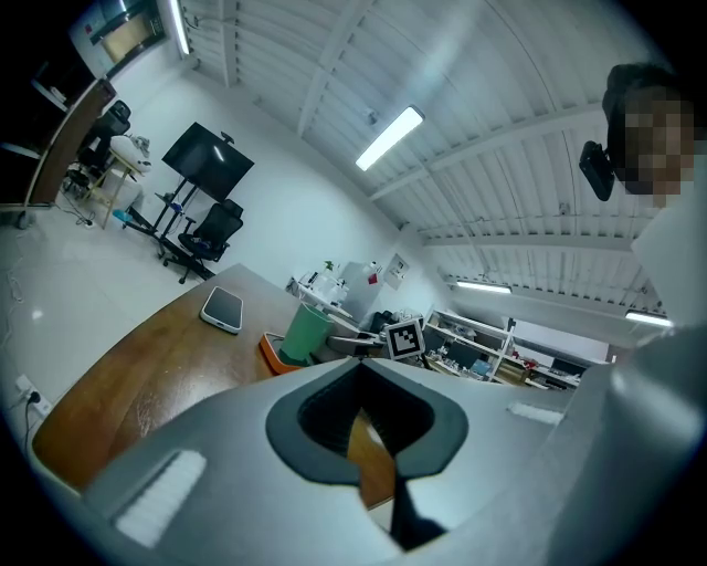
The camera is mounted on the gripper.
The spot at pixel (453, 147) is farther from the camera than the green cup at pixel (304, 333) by 1.2 m.
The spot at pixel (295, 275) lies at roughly 2.7 m from the camera.
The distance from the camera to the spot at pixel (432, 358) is 2.7 m.
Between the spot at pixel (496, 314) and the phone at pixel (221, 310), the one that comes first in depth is the phone at pixel (221, 310).
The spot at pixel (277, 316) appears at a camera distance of 0.5 m.
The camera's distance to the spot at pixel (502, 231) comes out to 2.1 m.
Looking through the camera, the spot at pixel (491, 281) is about 3.3 m away.
